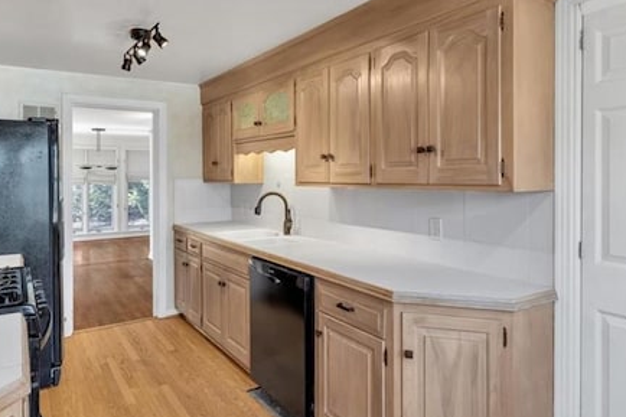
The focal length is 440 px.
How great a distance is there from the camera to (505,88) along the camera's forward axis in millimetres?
1814

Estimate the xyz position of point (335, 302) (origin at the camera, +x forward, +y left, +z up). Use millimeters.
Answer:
(2264, -97, -459)

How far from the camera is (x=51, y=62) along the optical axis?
313 centimetres

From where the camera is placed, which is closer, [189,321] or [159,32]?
[159,32]

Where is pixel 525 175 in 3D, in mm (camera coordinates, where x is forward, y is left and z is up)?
(1876, -838, 143)

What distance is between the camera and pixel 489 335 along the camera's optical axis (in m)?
1.91

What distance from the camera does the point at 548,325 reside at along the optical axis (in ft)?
6.68

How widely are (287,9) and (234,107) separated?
59.4 inches

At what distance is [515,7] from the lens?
176 centimetres

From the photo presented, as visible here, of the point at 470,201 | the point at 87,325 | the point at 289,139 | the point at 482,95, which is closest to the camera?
the point at 482,95

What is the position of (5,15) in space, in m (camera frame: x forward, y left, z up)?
(2.13, 1.70, 1.07)

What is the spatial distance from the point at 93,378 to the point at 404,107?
8.75ft

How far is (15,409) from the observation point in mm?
1080

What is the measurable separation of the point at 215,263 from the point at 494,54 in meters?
2.38

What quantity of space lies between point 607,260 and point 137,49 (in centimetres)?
251

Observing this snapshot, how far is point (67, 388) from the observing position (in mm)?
2776

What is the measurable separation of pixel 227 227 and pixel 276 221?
1.56 feet

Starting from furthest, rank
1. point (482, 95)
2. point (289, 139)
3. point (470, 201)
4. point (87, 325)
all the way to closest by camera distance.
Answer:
point (87, 325) > point (289, 139) > point (470, 201) > point (482, 95)

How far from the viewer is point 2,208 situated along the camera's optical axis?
2.36 m

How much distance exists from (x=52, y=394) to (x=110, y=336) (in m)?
0.95

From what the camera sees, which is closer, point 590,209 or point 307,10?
point 590,209

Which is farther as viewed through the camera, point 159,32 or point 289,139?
point 289,139

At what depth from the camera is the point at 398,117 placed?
2218mm
